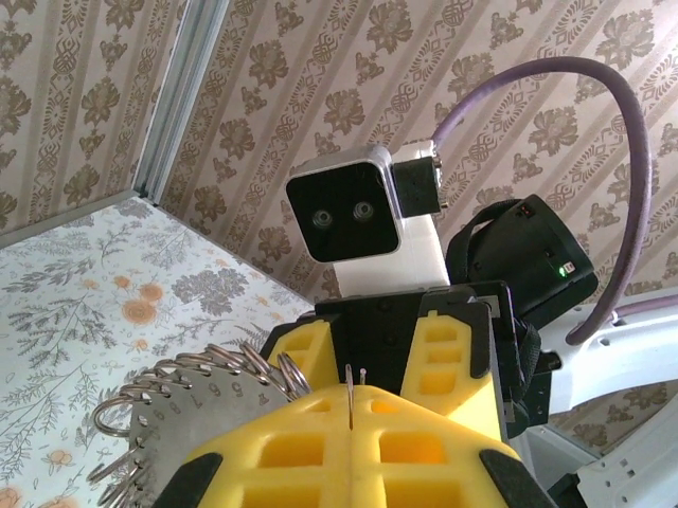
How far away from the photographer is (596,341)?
27.3cm

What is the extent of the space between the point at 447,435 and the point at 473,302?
0.091m

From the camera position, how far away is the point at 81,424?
38.3 cm

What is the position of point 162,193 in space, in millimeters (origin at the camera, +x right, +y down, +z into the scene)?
(-341, -117, 778)

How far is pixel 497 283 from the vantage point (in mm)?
177

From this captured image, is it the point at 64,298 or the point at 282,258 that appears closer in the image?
the point at 64,298

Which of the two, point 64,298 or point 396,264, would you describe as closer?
point 396,264

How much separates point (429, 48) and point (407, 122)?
0.106 m

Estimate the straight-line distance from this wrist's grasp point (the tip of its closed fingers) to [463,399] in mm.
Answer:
35

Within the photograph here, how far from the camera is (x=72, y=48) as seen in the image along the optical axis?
1.544ft

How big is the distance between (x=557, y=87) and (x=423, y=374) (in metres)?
0.592

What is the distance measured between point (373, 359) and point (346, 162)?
0.086 m

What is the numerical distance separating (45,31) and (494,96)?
0.557 metres

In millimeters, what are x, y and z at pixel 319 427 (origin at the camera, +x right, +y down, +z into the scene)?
(-4, 30, 72)

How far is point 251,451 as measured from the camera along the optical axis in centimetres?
6.5

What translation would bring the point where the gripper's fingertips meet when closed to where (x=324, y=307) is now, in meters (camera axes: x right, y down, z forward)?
(-0.010, -0.011, 0.093)

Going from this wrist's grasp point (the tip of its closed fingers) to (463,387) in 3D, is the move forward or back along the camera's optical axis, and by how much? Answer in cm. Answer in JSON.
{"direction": "forward", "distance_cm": 2.1}

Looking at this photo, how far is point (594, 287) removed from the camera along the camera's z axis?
23.9cm

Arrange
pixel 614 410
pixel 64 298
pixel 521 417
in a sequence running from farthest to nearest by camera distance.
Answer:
pixel 614 410, pixel 64 298, pixel 521 417

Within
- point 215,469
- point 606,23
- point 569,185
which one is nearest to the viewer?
point 215,469

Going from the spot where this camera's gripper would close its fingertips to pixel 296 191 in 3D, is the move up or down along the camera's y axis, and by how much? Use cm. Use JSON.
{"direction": "up", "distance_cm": 6.0}

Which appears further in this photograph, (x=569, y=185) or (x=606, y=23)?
(x=569, y=185)

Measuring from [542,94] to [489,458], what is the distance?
635 millimetres

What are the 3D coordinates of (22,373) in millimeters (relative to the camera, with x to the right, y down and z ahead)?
(-308, 114, 394)

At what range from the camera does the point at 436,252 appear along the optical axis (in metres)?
0.178

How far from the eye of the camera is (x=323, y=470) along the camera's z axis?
60mm

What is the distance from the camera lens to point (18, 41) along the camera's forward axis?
411 mm
